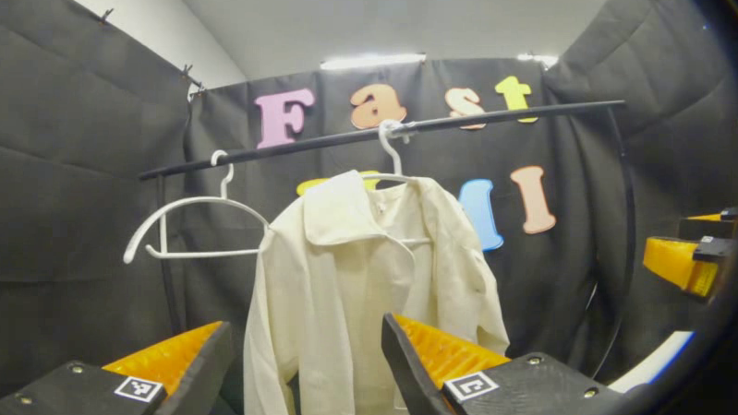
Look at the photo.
### I'd like the distance from the camera to the black rail at pixel (498, 115).
a) 0.292 meters b) 0.445 meters c) 0.126 meters d) 0.192 meters
b)

### Between the cream shirt at pixel (341, 263) and the spot at (210, 336), which is further from where the shot was taken?
a) the spot at (210, 336) b) the cream shirt at pixel (341, 263)
b)

### Let me know the depth of the spot at (190, 138).
a) 2.207 meters b) 1.173 meters
b)

### I'd like the distance from the camera to the spot at (263, 272).
a) 0.036 meters b) 0.288 meters c) 0.072 meters d) 0.144 meters
b)

### closest to cam between the spot at (420, 107) and the spot at (467, 228)?
a) the spot at (420, 107) b) the spot at (467, 228)
b)

